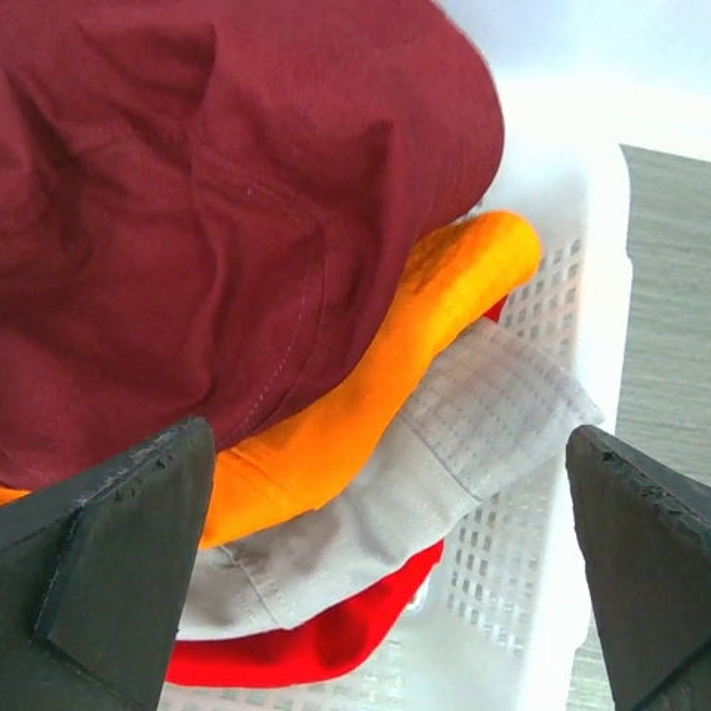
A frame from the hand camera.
Q: Turn this picture through a full turn: is the white basket at pixel (477, 652) then on the left or right of it?
a: right
b: left
A: a
Q: Which side of the maroon hat at pixel (111, 193), right or left in the image, would need padding to protect it from a sideways knock against the red hat at pixel (302, 655)?
a: right
b: left
A: a
Q: Which way, right or left, would I slide the gripper in a photo edit to move it away from the maroon hat at pixel (111, 193)?
a: left
b: right
A: b
